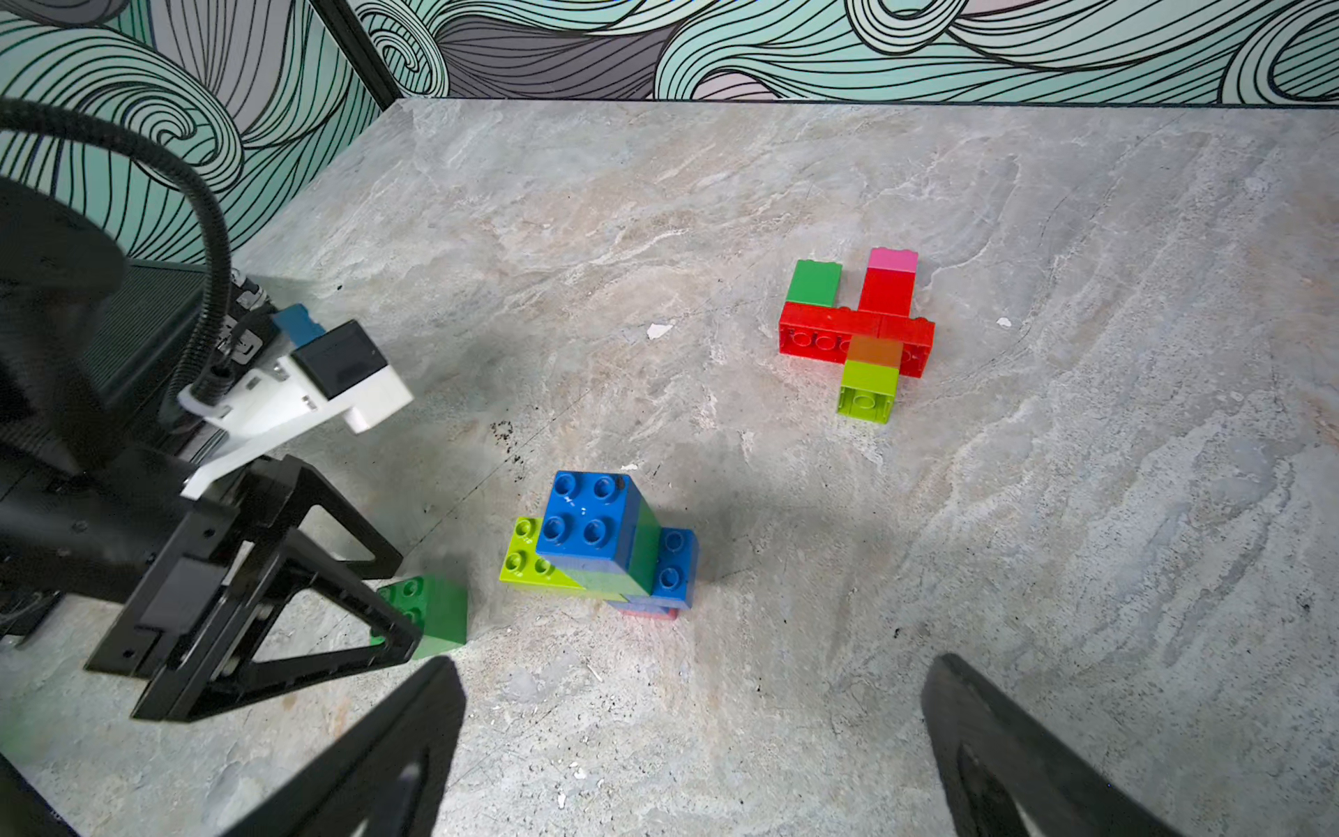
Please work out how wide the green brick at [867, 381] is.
3.3 centimetres.
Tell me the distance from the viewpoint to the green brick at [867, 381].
29.4 centimetres.
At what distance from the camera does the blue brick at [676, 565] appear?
22.6 centimetres.
